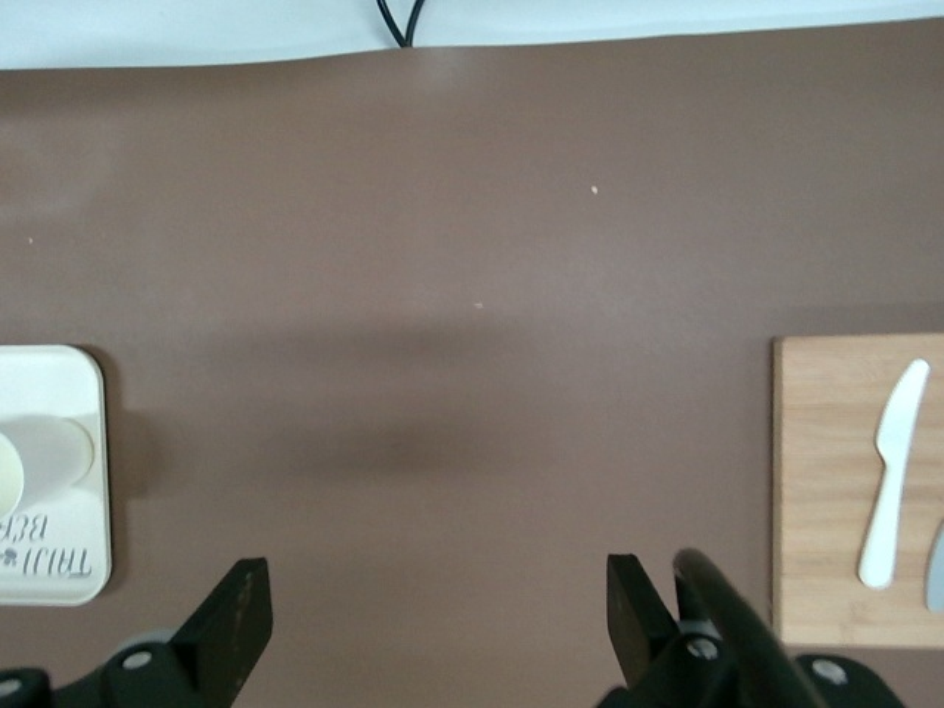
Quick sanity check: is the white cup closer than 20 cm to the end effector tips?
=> no
